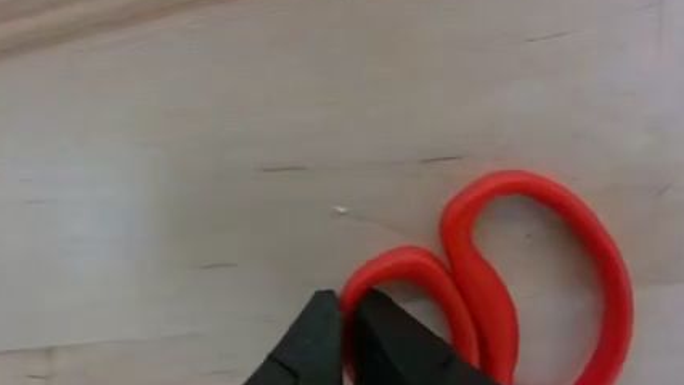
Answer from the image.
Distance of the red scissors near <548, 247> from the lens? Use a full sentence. The depth of the red scissors near <548, 247> is 3.7 in.
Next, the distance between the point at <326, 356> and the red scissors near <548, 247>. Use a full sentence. The 3D distance between the point at <326, 356> and the red scissors near <548, 247> comes to 1.8 in.
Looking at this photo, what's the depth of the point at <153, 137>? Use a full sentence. The distance from the camera to the point at <153, 137> is 3.6 in.
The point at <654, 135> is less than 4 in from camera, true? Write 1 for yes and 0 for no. 1
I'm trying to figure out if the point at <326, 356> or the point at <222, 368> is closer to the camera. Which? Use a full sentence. Out of the point at <326, 356> and the point at <222, 368>, closest to the camera is the point at <326, 356>.
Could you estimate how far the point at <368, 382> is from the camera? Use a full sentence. The point at <368, 382> is at a depth of 3.3 in.
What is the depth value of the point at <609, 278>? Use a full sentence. The point at <609, 278> appears at a camera distance of 3.6 in.
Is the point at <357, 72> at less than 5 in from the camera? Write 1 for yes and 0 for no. 1
